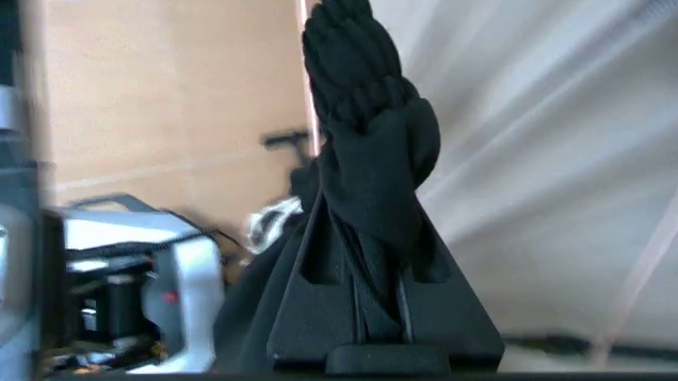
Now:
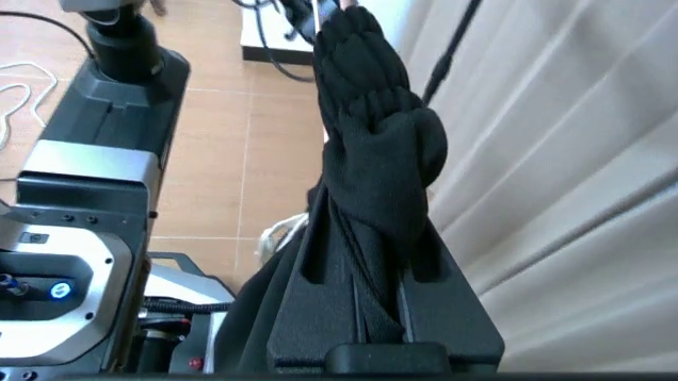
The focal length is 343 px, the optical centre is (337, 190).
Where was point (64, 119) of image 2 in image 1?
out of view
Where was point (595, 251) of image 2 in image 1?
[548, 114]
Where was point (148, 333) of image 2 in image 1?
[113, 279]
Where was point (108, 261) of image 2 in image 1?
[0, 234]
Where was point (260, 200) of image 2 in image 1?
[199, 118]
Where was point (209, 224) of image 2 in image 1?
[148, 155]
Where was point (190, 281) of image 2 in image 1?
[141, 220]
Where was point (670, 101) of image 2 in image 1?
out of view
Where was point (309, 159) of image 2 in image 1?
[243, 61]
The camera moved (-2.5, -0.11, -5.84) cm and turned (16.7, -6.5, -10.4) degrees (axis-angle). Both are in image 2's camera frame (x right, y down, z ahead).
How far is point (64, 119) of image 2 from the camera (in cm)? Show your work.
In image 1: out of view, so can't triangulate
Estimated depth ≈ 44.0 cm
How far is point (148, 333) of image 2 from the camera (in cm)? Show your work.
In image 1: (113, 279)
Lens distortion: small
With the camera's turn undone = (113, 279) rotated by (-16.7, 6.5, 10.4) degrees = (123, 344)
Disparity in x = 123 − 148 = -25 px
Pixels from centre = 123 − 337 = -214 px
Depth = (focal length × move right − pixels from centre × move ahead) ÷ disparity = (343 × (-2.5) − (-214) × (-5.84)) ÷ (-25) = (-857.5 − 1249.76) ÷ (-25) = -2107.26 ÷ (-25) = 84.3 cm
